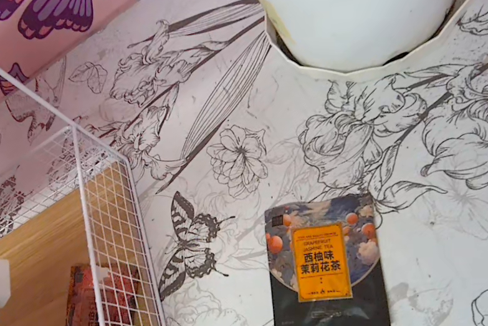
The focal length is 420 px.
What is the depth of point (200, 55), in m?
0.423
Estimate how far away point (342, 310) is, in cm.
28.2
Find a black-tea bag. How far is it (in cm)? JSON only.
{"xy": [321, 237], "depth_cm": 30.3}
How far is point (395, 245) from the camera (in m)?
0.283
